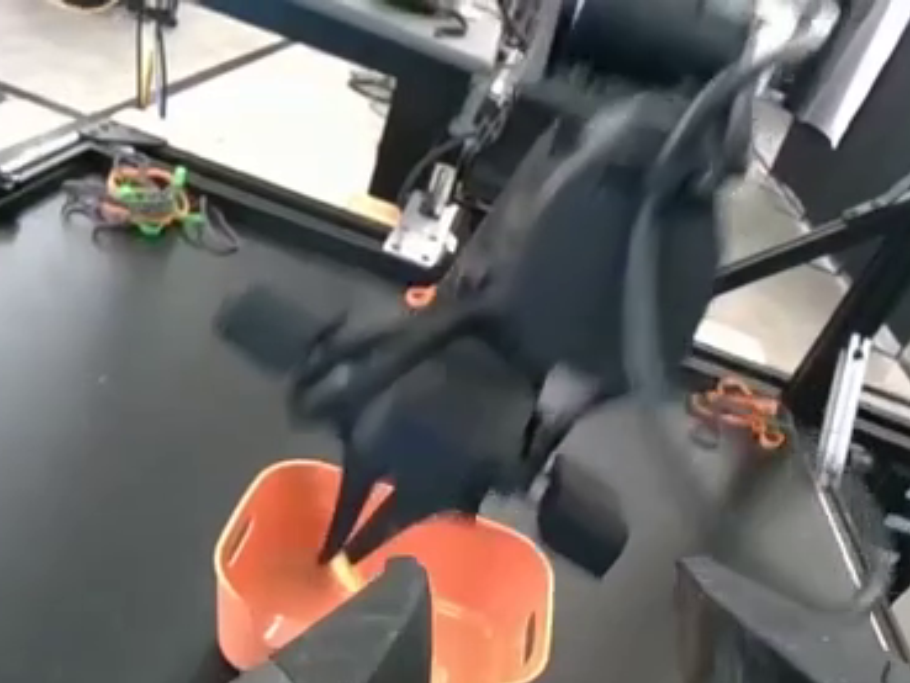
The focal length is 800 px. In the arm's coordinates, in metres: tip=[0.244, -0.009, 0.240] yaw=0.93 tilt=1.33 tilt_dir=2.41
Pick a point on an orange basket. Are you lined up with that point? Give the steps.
Orange basket: pixel (489, 570)
Where the gripper would land if it went straight down: below the image
Gap right in the image ~ 0.066 m
Gap up in the image ~ 0.236 m
Image right, in the arm's axes = (cos(yaw), sin(yaw)) = (cos(0.93), sin(0.93)) = (0.598, 0.802)
Image up, in the arm's axes = (-sin(yaw), cos(yaw)) = (-0.802, 0.598)
Move = gap right * image right + gap up * image up = 0.066 * (0.598, 0.802) + 0.236 * (-0.802, 0.598) = (-0.150, 0.194) m
New position = tip + move = (0.244, -0.009) + (-0.150, 0.194) = (0.094, 0.185) m
Distance to move = sqrt((-0.150)**2 + 0.194**2) = 0.245 m
Lined up (within 0.02 m)? 0.245 >= 0.02, so no
